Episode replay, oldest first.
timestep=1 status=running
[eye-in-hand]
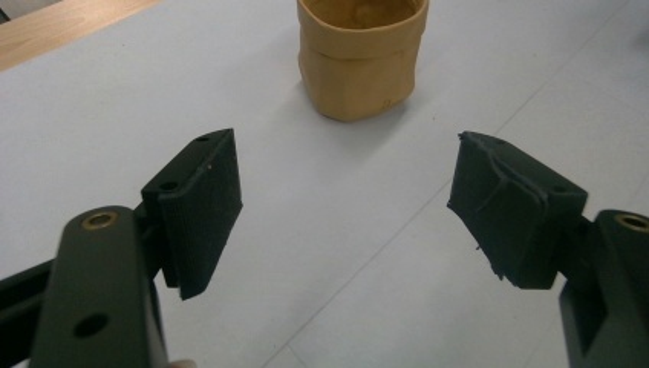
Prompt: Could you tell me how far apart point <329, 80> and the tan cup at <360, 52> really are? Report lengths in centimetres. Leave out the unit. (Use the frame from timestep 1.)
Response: 3.0

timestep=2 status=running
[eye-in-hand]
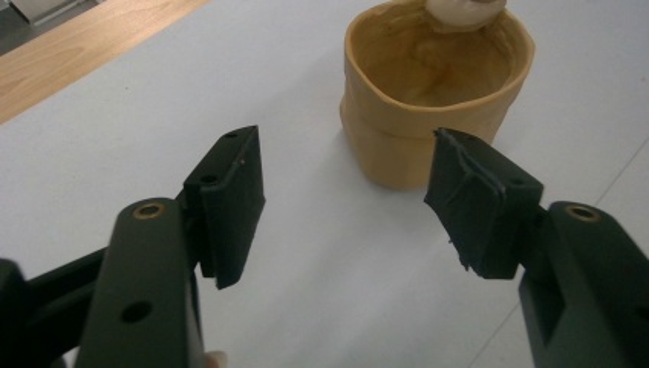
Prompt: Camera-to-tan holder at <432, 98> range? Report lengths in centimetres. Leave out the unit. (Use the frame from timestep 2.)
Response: 21.0

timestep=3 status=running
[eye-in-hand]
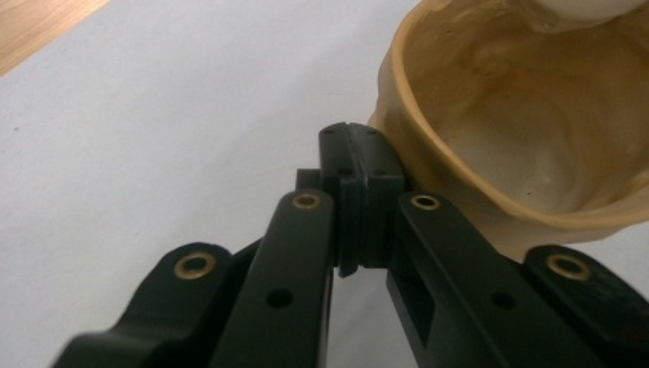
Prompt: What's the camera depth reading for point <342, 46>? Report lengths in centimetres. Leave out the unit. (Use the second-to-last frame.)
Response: 24.3

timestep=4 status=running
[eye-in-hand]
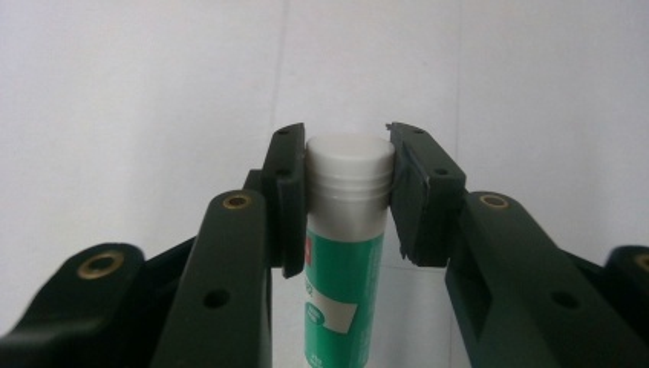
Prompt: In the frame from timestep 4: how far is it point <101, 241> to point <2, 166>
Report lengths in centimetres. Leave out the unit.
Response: 9.1

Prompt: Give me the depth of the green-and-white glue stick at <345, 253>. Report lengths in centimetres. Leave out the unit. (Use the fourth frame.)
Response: 10.7

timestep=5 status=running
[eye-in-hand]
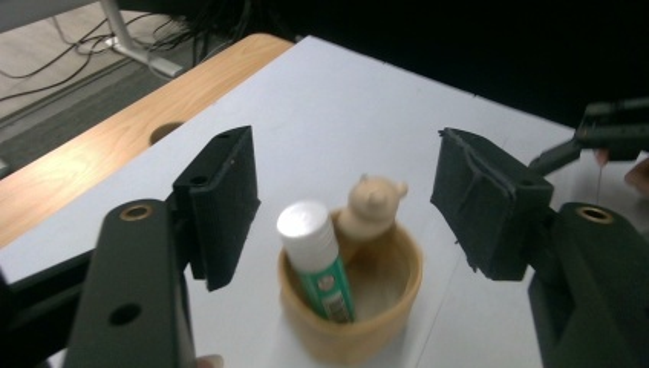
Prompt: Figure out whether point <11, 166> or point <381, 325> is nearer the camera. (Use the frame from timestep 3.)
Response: point <381, 325>

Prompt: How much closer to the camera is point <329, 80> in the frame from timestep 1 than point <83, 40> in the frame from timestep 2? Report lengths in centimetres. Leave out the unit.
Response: 7.2

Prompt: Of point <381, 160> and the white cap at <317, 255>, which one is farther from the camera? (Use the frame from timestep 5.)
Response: point <381, 160>

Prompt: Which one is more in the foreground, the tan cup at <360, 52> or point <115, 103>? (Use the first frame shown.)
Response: tan cup at <360, 52>

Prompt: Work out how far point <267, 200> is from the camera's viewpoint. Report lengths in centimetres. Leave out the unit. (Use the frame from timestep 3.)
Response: 14.0

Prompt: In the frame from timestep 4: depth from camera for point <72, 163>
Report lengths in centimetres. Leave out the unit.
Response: 19.7

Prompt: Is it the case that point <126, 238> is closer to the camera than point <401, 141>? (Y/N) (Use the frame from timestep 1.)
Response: Y

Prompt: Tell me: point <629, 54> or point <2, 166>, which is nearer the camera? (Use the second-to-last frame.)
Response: point <629, 54>

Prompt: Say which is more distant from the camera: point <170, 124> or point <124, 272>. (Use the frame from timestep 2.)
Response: point <170, 124>

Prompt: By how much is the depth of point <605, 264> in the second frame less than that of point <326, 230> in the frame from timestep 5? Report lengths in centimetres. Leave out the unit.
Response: 8.3

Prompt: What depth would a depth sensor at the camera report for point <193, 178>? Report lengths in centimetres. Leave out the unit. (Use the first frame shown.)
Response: 8.2

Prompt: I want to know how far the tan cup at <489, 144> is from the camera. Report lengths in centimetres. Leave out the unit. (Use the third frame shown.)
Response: 13.8

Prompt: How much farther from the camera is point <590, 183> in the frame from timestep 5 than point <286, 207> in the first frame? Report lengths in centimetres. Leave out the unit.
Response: 11.9

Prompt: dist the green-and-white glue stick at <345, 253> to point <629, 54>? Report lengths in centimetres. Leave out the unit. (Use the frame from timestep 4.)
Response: 16.0

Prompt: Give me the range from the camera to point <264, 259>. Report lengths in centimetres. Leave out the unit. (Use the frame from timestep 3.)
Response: 6.2

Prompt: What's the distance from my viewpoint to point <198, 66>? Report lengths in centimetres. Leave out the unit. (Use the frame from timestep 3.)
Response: 16.5

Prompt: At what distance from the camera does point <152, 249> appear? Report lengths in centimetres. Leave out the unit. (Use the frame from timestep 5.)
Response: 6.5

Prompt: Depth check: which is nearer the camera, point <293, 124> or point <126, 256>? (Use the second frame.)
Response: point <126, 256>

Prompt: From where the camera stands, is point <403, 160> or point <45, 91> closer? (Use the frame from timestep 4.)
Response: point <403, 160>

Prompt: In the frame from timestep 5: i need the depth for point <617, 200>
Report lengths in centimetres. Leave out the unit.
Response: 31.7

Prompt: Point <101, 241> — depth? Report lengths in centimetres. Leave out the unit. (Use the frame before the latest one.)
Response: 18.5

